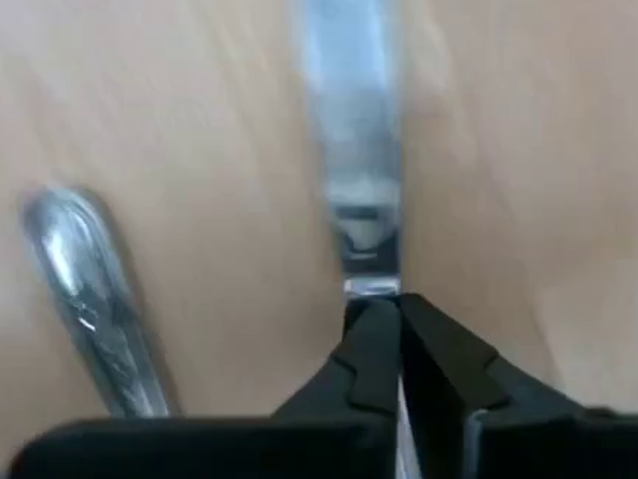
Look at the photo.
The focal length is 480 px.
Q: In the actual world, the spot at (333, 177) is how far from the spot at (389, 108)? [cm] Return JSON.
A: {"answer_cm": 2}
Q: Estimate, in the real 3D scene, the distance from the spot at (41, 263) to the spot at (189, 283). [cm] Return JSON.
A: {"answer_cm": 3}
Q: Estimate the distance between the camera and the spot at (180, 177). [cm] Return JSON.
A: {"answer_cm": 11}
Q: What's the depth of the spot at (189, 283) in this frame? [cm] Return JSON.
A: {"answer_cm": 11}
Q: I want to know how far the spot at (389, 108) is from the camera. [cm] Return JSON.
A: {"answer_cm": 10}
Q: The spot at (333, 177): less than 7.4 centimeters from camera? Return JSON.
A: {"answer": false}
